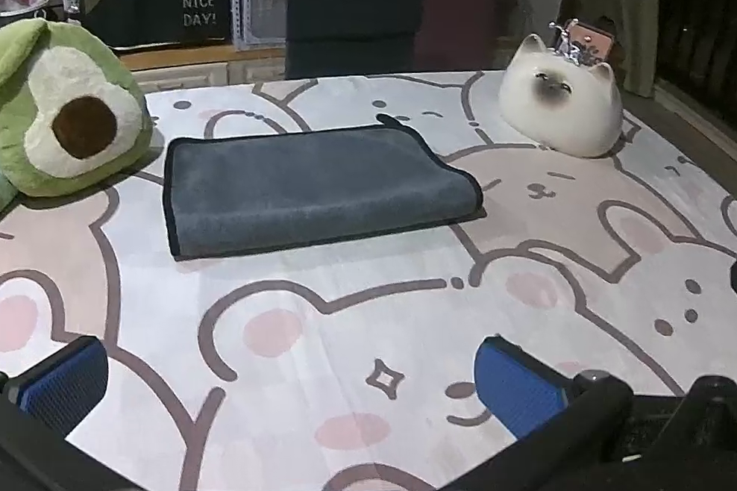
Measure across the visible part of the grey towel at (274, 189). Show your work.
True size ~ 30.6 cm
Endpoints: (163, 202), (458, 168)
Size in pixels = sqrt((458 - 163)**2 + (202 - 168)**2) = 297 px
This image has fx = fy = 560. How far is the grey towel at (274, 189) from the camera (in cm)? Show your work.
Depth = focal length * true size / size in pixels = 560 * 30.6 / 297 = 57.7 cm
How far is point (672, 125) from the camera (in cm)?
240.5
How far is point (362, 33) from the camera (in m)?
1.408
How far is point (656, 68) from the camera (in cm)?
269.3
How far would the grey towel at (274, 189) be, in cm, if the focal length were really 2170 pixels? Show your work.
Depth = focal length * true size / size in pixels = 2170 * 30.6 / 297 = 223.6 cm
